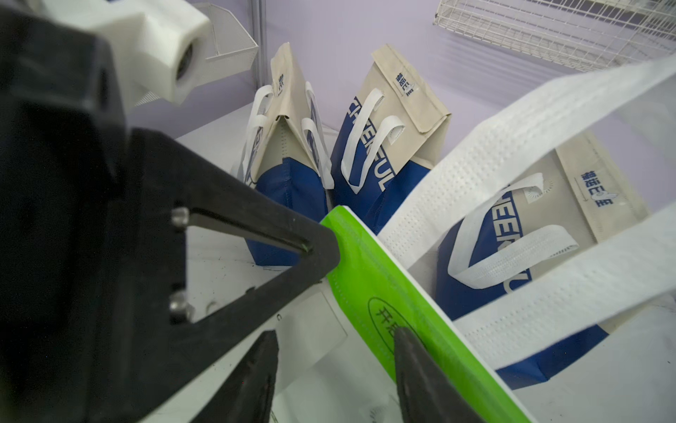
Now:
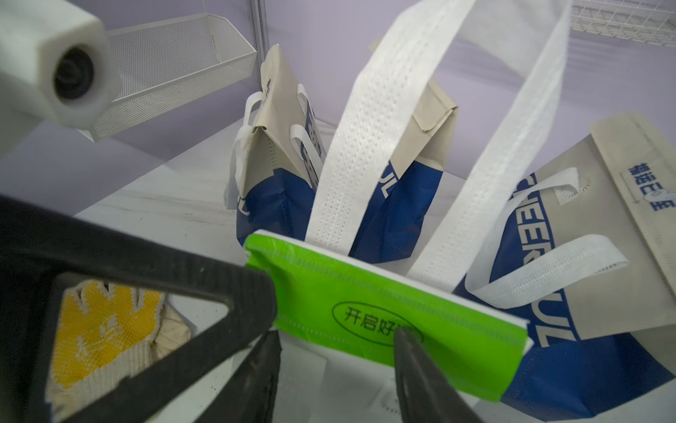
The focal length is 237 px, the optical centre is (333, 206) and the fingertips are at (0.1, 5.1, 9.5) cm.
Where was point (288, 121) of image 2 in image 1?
[300, 114]
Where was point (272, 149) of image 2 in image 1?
[284, 139]
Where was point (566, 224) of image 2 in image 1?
[532, 219]
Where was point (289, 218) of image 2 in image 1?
[291, 205]
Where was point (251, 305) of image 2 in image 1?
[326, 249]
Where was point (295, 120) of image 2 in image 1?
[304, 114]
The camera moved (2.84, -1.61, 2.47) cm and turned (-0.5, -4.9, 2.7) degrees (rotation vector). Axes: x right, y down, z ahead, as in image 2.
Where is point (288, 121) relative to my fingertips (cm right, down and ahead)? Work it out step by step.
Match in image 1: (300, 114)
Lens distortion: small
Without the rotation = (300, 114) rotated by (0.5, 4.9, -2.7) degrees = (316, 114)
Parallax in x = 316 - 288 = 28 px
Pixels from centre = 316 - 333 = -17 px
Depth = (focal length * move right - pixels from centre * move ahead) / parallax = (237 * 2.84 - (-17) * 2.47) / 28 = (673.08 - (-41.99)) / 28 = 715.07 / 28 = 25.5 cm
Right of the camera ≈ -4.9 cm
Down from the camera ≈ -8.6 cm
Offset = (right, down, depth) - fingertips = (-4.9, -8.6, 25.5) - (0.1, 5.1, 9.5) = (-5.0, -13.7, 16.0) cm
Between the fingers? no
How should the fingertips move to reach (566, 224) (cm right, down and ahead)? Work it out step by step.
Match in image 1: (532, 219)
Lens distortion: small
Without the rotation = (532, 219) rotated by (0.5, 4.9, -2.7) degrees = (570, 207)
Parallax in y = 207 - 224 = -17 px
Pixels from centre = 207 - 206 = 1 px
Depth = (focal length * move down - pixels from centre * move ahead) / parallax = (237 * (-1.61) - 1 * 2.47) / (-17) = (-381.57 - 2.47) / (-17) = -384.04 / (-17) = 22.6 cm
Right of the camera = (x - centre x) * depth / focal length = (566 - 333) * 22.6 / 237 = 22.2 cm
Down from the camera = (y - centre y) * depth / focal length = (224 - 206) * 22.6 / 237 = 1.7 cm
Offset = (right, down, depth) - fingertips = (22.2, 1.7, 22.6) - (0.1, 5.1, 9.5) = (22.1, -3.4, 13.1) cm
Between the fingers? no
